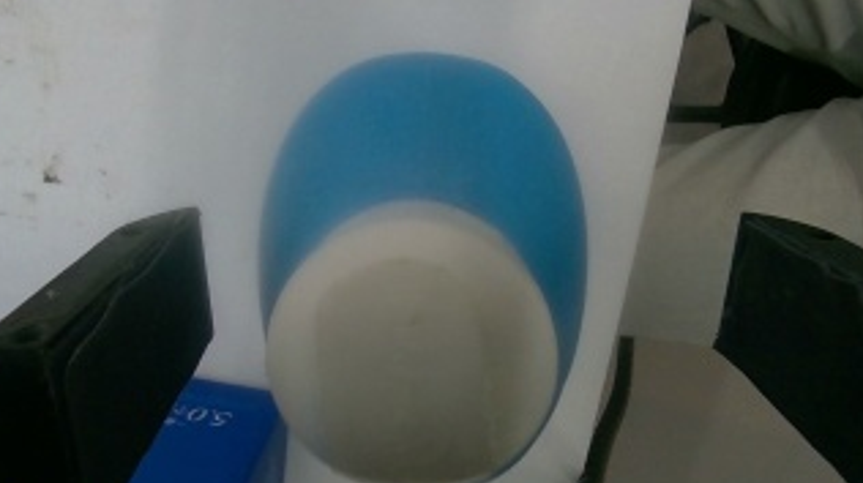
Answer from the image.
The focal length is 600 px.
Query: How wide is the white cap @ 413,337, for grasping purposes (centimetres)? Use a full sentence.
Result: The white cap @ 413,337 measures 3 centimetres across.
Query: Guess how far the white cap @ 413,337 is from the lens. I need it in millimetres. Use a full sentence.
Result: Along the camera's viewing axis, the white cap @ 413,337 is 61 millimetres out.
